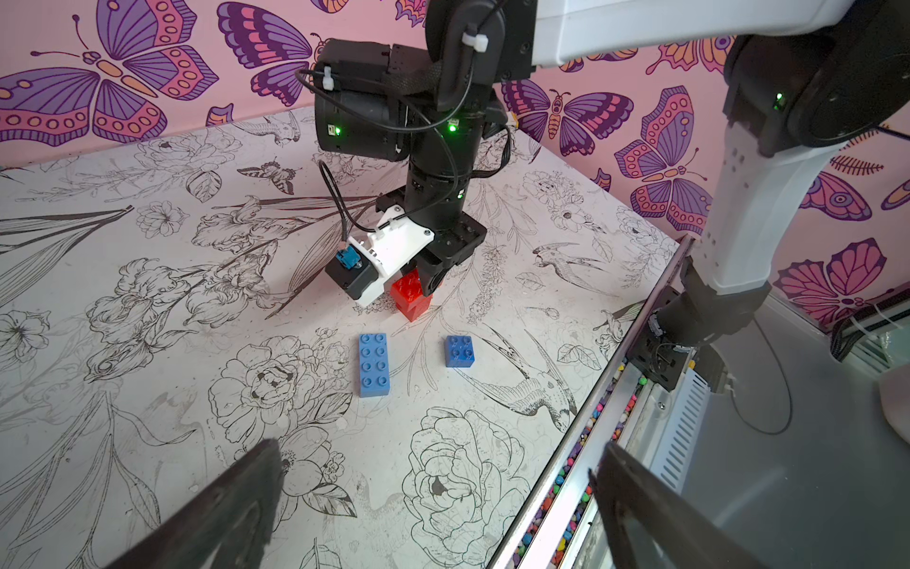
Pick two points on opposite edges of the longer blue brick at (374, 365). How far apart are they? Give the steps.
Physical size ≈ 6.6 cm
Opposite edges: (373, 334), (375, 396)
Apparent size = √((375 - 373)² + (396 - 334)²) = 62 px
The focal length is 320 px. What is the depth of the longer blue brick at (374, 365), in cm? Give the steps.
Distance from the camera = focal length · physical size / apparent size = 320 · 6.6 / 62 = 34.1 cm
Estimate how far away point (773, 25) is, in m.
0.205
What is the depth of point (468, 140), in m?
0.247
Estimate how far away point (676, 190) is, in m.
0.671
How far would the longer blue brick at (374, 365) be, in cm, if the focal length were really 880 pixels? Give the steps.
Distance from the camera = focal length · physical size / apparent size = 880 · 6.6 / 62 = 93.7 cm
